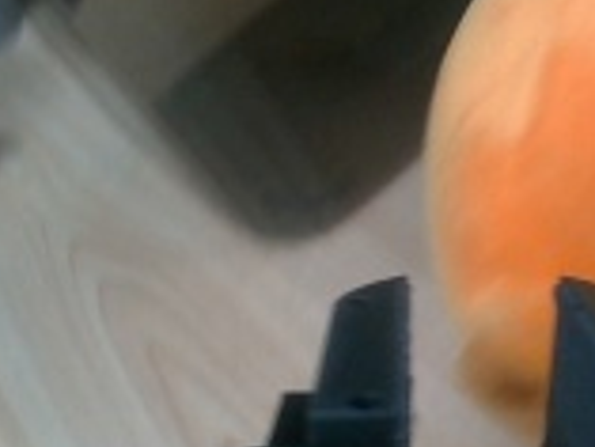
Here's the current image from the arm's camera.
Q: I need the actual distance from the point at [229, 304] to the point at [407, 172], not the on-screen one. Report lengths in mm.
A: 71 mm
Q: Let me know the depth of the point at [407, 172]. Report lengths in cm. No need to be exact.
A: 27 cm
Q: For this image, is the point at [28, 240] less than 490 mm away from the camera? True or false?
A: true
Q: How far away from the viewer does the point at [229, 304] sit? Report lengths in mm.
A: 261 mm
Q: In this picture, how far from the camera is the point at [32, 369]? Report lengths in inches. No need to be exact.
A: 11 in
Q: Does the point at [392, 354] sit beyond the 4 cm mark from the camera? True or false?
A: true
